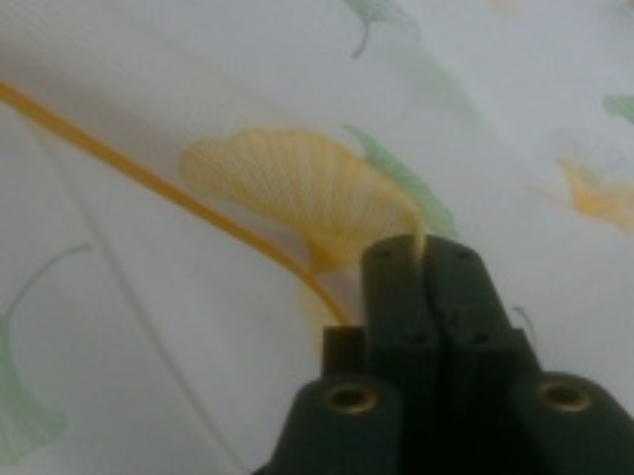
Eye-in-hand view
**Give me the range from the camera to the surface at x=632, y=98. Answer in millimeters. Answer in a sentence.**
I'd estimate 326mm.

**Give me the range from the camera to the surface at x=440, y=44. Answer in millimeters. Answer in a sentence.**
I'd estimate 294mm.

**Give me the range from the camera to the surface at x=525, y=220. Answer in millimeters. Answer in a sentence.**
I'd estimate 257mm.

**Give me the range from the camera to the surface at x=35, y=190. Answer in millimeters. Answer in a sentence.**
I'd estimate 194mm.

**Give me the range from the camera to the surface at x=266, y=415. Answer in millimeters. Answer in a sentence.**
I'd estimate 183mm.

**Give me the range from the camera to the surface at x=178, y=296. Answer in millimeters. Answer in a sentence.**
I'd estimate 192mm.

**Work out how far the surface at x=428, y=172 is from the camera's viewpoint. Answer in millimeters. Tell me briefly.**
Maybe 252mm.

